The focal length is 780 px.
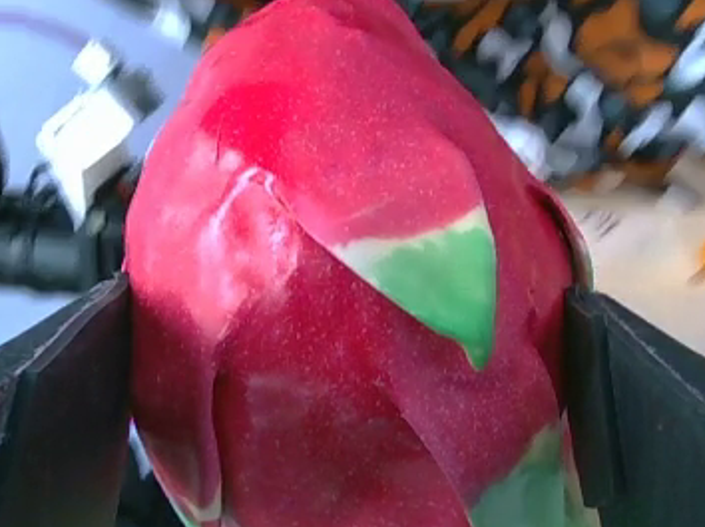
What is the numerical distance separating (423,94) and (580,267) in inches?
1.94

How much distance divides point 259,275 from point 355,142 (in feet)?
0.080

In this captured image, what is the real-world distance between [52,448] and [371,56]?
0.249ft

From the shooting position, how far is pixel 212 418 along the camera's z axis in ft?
0.387

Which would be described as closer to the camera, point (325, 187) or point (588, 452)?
point (325, 187)

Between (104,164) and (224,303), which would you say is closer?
(224,303)

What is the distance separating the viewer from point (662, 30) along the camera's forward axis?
520 mm

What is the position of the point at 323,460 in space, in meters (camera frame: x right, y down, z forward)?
(-0.004, 0.029, 0.120)

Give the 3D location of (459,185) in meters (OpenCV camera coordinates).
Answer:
(0.016, -0.011, 0.112)

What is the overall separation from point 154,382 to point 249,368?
2.1 centimetres

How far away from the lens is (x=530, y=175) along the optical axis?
0.466 ft

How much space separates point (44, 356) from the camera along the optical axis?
10.3 centimetres

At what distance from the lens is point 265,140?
0.115m

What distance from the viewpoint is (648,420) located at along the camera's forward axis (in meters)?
0.107

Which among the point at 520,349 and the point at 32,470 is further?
the point at 520,349

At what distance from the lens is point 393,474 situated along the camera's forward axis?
12.0 centimetres

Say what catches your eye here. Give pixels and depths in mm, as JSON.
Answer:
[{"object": "dragon fruit", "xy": [317, 231], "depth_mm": 107}]

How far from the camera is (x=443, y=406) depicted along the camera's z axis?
0.114m
